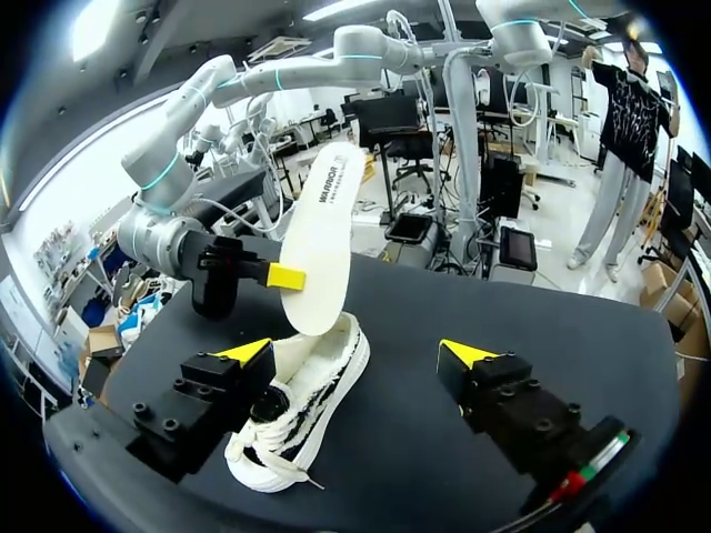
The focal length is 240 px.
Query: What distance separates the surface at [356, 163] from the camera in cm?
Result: 27.8 centimetres
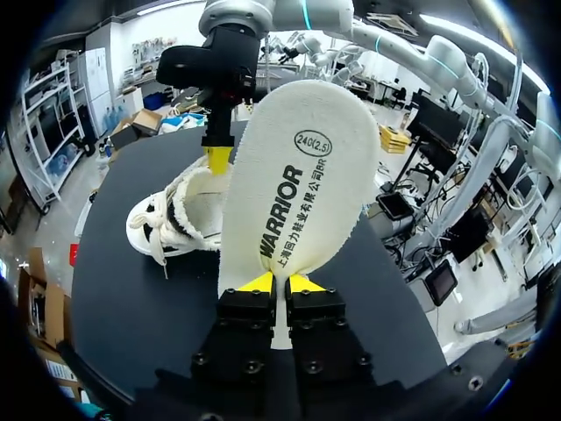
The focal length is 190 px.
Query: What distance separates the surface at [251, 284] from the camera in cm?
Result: 9.2 centimetres
